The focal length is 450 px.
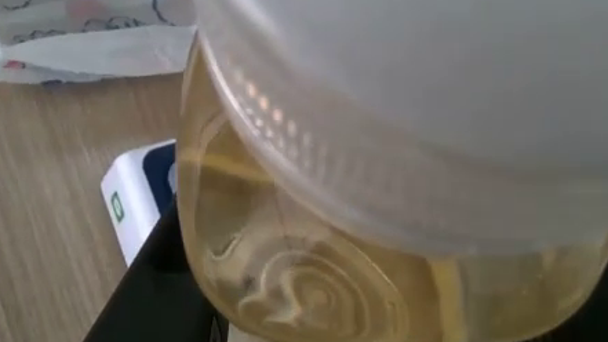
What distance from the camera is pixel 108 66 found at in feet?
0.90

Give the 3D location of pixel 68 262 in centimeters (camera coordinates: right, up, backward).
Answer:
(-14.2, -5.5, -27.4)

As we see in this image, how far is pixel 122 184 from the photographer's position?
26.2 centimetres

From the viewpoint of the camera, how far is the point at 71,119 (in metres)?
0.31

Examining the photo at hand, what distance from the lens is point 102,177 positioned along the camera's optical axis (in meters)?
0.30

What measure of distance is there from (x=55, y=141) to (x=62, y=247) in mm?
72

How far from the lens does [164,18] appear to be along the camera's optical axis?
37.4 cm

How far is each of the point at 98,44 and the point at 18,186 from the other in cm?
10.1

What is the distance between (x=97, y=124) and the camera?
0.32m

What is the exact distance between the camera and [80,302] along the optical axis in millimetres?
269

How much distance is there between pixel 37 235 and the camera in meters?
0.27

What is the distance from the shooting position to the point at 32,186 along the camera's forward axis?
281 mm

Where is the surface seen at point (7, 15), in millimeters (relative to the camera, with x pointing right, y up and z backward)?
(-209, 110, -315)

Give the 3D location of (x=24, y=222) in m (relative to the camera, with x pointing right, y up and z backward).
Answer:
(-0.167, -0.031, -0.271)
